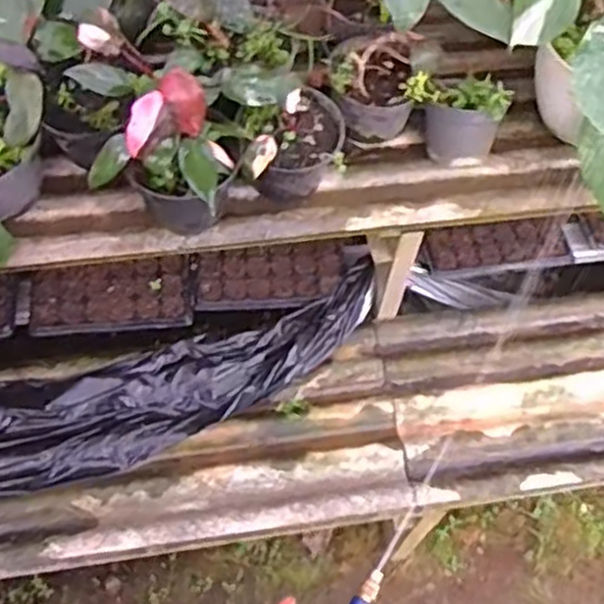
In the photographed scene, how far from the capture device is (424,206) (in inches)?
45.18

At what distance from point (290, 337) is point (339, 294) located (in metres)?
0.117

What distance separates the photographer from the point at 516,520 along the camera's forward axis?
163.2 centimetres

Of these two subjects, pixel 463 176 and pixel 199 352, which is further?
pixel 199 352

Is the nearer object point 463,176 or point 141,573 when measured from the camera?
point 463,176

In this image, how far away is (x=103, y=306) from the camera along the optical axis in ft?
4.345

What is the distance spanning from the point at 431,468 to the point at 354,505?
0.148 m

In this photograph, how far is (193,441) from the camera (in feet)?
4.094

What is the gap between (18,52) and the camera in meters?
0.998

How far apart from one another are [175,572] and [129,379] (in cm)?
49.5

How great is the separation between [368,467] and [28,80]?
778mm

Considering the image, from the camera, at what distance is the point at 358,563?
1583 millimetres

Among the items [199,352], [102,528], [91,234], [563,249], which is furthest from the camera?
[563,249]

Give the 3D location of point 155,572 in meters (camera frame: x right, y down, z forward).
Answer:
(-0.298, 0.546, 1.541)

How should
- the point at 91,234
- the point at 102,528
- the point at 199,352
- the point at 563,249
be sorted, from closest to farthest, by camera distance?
the point at 91,234, the point at 102,528, the point at 199,352, the point at 563,249

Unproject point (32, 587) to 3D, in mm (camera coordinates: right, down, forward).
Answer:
(-543, 575, 1532)

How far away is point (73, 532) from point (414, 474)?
55.2 centimetres

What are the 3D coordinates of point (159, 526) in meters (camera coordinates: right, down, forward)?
(-0.224, 0.349, 1.187)

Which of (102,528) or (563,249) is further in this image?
(563,249)

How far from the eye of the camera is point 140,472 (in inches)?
48.31

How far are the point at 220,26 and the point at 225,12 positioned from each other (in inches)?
0.85

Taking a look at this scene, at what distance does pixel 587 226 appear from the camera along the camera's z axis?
144.8 centimetres

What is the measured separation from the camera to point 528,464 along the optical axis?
1.272m
